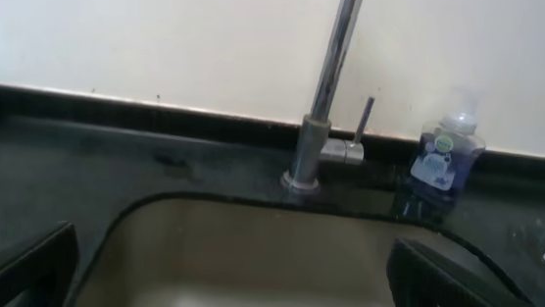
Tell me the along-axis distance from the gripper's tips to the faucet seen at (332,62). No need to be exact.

around 298 millimetres

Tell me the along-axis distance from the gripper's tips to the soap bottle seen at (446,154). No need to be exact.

around 306 millimetres

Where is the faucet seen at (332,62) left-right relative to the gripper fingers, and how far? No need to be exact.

109 millimetres right

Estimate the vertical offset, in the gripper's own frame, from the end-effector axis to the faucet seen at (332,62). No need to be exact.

27 millimetres down

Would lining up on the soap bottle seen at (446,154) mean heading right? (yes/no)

yes

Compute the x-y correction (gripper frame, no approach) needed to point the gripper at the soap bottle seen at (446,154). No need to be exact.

285 millimetres right and 155 millimetres down

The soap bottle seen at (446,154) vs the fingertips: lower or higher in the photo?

higher

